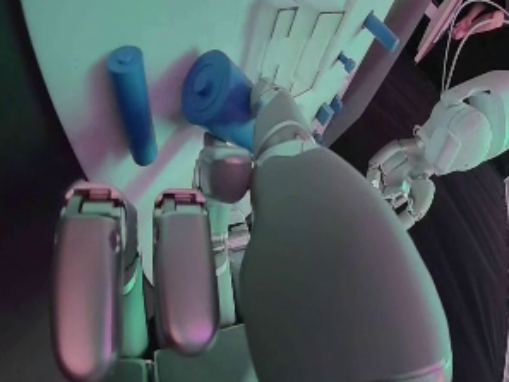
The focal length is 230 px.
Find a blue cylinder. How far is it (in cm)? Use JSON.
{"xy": [131, 100], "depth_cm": 7.9}
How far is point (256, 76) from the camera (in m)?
0.148
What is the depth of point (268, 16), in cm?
11.9
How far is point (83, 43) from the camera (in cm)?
6.1
